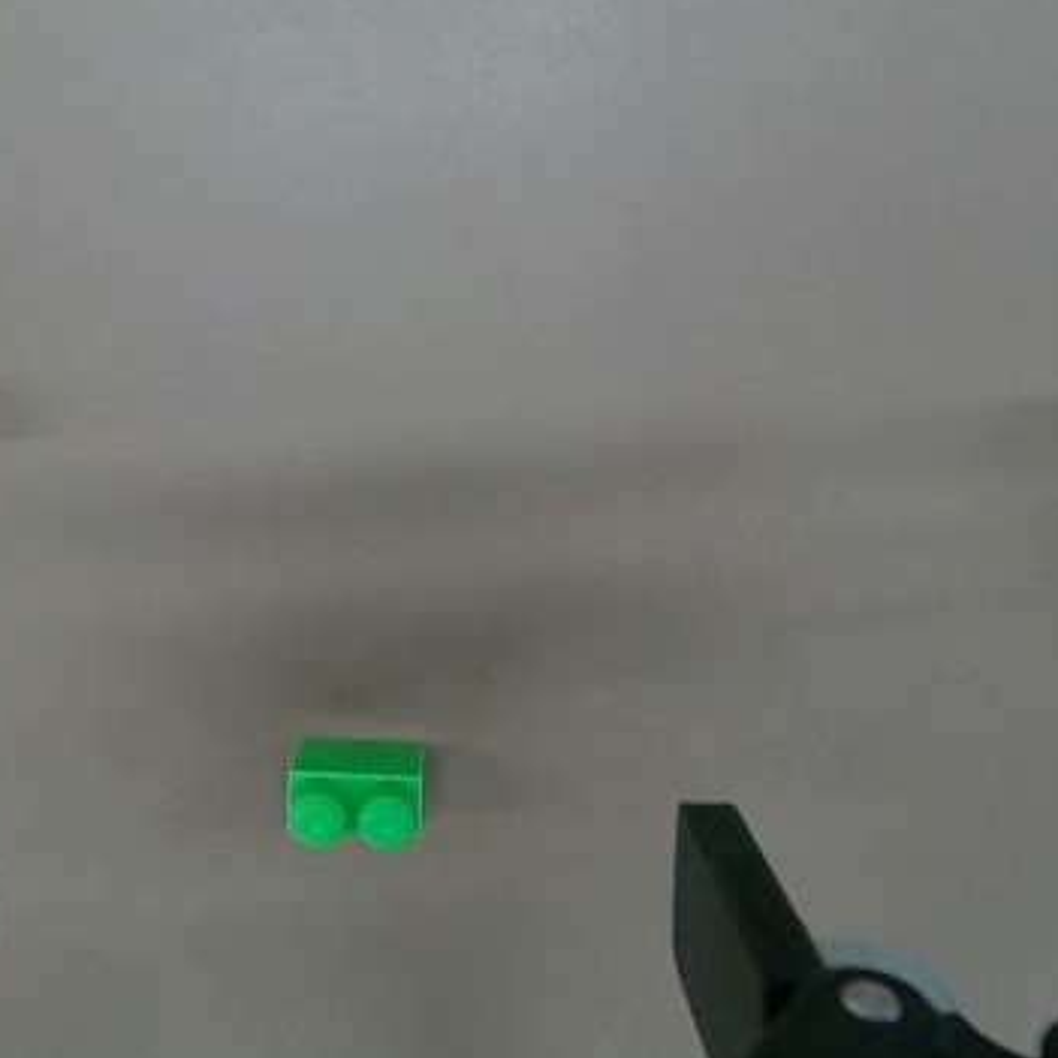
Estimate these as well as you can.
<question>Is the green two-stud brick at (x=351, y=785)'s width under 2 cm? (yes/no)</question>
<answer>no</answer>
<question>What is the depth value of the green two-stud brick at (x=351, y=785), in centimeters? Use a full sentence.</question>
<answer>The green two-stud brick at (x=351, y=785) sits 53.6 cm from the camera.</answer>
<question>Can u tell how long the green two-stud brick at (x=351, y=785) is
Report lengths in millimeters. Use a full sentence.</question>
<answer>The maximum extent of the green two-stud brick at (x=351, y=785) is roughly 62 mm.</answer>
